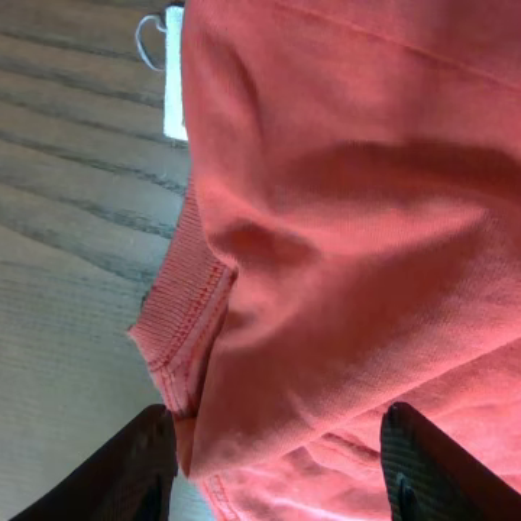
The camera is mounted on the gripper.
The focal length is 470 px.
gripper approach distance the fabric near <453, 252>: 33 mm
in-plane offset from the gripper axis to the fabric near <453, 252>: 44 mm to the right, 24 mm up
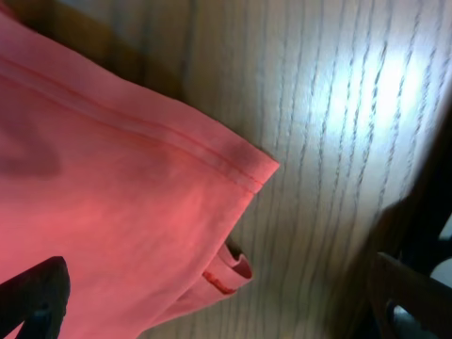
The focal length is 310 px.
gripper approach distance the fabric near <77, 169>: 55 mm
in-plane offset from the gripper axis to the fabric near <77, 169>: 63 mm to the left, 13 mm up
